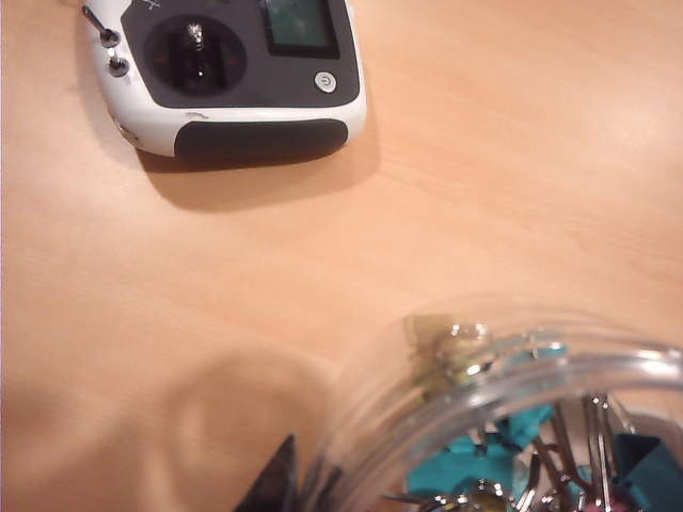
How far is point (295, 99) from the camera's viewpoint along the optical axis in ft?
0.900

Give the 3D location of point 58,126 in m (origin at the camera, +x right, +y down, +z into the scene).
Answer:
(-0.178, -0.080, 0.297)

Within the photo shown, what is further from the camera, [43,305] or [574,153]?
[574,153]

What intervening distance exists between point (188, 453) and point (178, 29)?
0.746 feet

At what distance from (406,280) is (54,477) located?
21.3 centimetres

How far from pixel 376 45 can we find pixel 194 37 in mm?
140

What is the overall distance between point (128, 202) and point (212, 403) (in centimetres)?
12.9

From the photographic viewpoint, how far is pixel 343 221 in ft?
1.007

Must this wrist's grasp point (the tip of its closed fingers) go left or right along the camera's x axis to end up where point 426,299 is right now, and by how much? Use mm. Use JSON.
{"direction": "right", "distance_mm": 56}

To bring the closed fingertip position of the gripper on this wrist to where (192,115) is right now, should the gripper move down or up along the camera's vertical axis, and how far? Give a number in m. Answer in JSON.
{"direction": "up", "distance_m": 0.112}

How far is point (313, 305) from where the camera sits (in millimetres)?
287

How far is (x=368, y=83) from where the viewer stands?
34.2 cm

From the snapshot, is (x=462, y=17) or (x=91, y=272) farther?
(x=462, y=17)

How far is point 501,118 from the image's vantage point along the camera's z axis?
350 mm

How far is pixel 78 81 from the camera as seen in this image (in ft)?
1.012

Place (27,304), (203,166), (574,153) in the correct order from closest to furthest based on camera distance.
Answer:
(27,304)
(203,166)
(574,153)

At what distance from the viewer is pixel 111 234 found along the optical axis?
0.925 feet

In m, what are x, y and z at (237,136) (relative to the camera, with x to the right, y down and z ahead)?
(-0.063, -0.067, 0.269)

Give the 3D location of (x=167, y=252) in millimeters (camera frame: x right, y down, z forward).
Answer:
(-107, -3, 284)

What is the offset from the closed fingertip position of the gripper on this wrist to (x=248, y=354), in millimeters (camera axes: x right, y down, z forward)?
(-48, 17, 177)

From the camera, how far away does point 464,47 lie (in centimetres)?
36.5

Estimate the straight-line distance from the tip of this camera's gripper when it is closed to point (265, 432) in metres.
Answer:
0.179

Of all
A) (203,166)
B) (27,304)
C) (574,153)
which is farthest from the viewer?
(574,153)

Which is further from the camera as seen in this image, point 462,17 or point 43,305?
point 462,17

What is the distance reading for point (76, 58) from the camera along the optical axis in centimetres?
31.3

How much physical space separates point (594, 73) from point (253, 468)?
36.9cm
